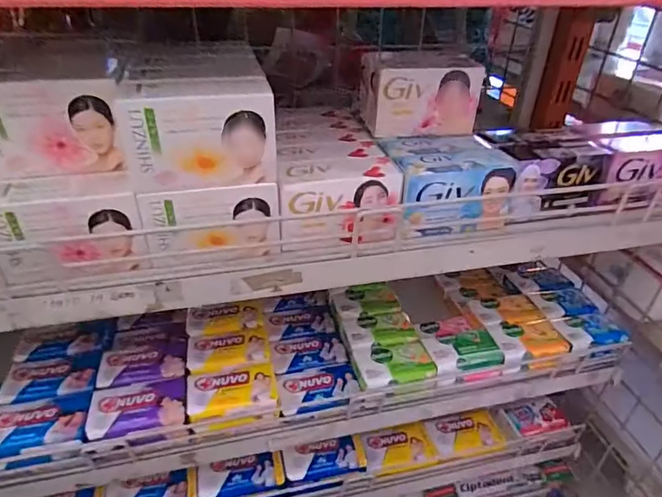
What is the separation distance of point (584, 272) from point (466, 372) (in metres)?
0.285

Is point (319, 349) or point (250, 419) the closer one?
point (250, 419)

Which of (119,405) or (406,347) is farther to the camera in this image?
(406,347)

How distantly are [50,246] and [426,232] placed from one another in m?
0.273

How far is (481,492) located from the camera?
2.244ft

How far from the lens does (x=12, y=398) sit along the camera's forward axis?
0.433 m

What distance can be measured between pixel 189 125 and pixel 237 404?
25.5 cm

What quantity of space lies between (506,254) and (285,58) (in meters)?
0.319

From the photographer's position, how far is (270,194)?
1.110 feet

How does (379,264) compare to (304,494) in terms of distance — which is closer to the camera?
(379,264)

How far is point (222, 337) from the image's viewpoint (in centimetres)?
50.2

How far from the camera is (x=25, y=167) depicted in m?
0.328

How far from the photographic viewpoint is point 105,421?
409mm

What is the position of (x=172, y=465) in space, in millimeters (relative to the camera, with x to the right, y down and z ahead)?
(-151, 207, 446)

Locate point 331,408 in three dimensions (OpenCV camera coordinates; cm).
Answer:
(0.1, 16.0, 46.8)

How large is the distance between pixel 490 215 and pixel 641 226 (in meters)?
0.156

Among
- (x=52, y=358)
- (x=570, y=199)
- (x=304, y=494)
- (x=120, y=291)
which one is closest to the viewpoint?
(x=120, y=291)

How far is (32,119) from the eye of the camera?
31.2cm

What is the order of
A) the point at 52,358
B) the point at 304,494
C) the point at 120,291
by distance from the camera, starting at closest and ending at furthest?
the point at 120,291
the point at 52,358
the point at 304,494

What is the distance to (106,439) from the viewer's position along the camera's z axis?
0.408 m

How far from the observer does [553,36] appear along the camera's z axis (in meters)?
0.583

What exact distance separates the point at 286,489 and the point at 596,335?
15.23 inches

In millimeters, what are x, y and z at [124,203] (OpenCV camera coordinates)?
(-136, -28, 317)
